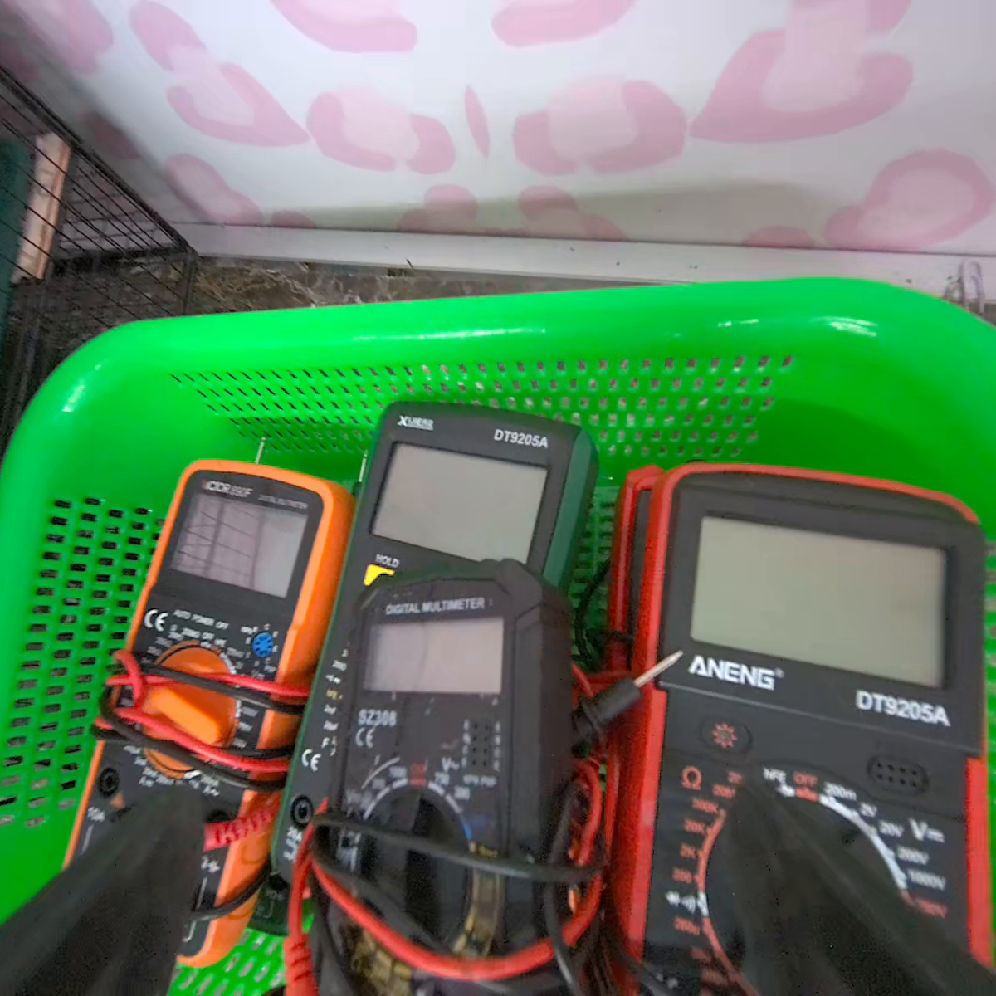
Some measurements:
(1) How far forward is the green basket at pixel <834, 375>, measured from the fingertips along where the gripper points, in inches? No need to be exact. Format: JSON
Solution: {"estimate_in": 4}
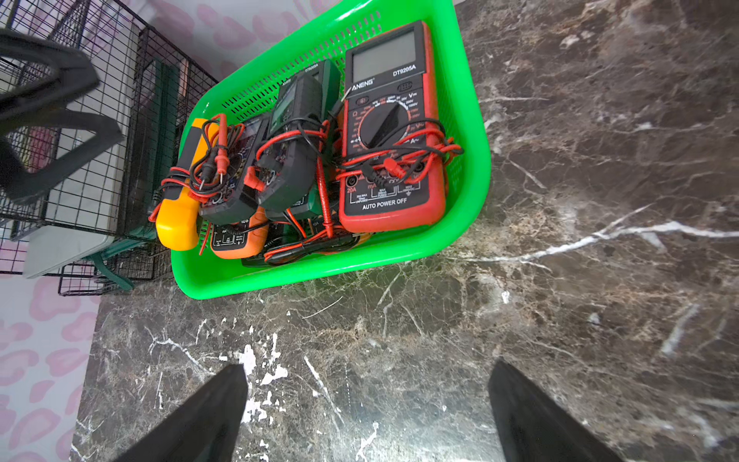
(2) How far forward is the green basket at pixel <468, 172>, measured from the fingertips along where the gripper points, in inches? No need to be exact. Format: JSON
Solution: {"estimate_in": 5}
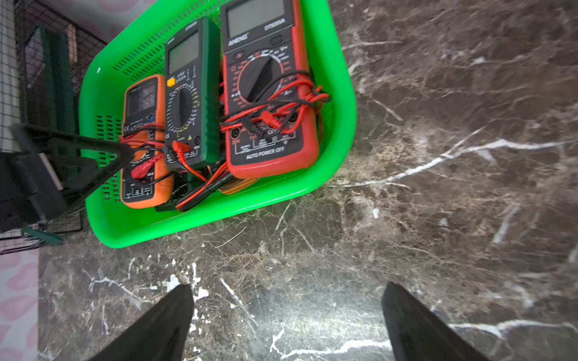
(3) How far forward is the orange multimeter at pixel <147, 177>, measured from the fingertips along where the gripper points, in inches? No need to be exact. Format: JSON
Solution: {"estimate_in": 7}
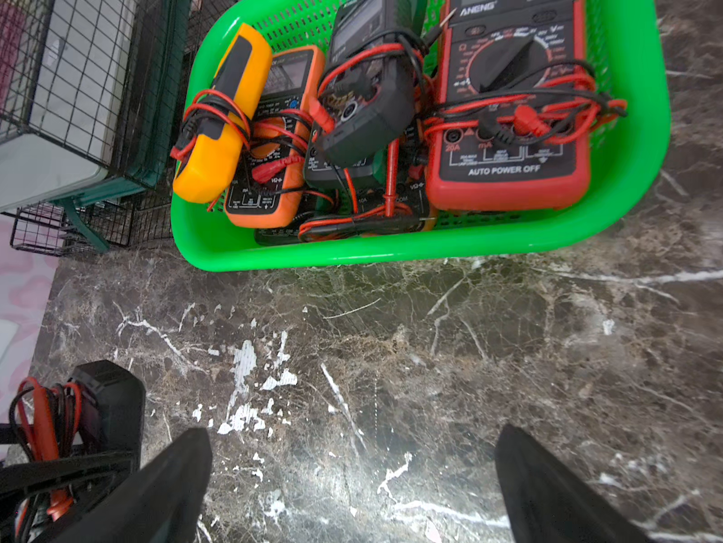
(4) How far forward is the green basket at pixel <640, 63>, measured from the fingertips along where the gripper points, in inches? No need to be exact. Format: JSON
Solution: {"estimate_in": 5}
